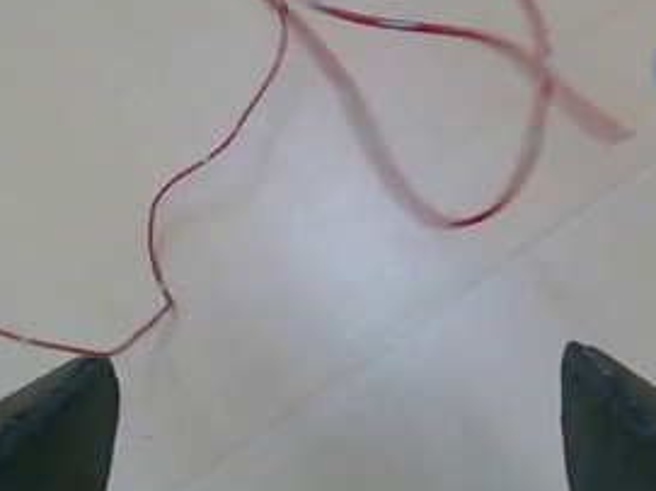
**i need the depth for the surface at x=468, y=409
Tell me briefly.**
Roughly 27.0 cm.

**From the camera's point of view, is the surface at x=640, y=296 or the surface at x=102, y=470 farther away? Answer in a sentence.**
That's the surface at x=640, y=296.

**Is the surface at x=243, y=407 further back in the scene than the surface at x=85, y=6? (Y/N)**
N

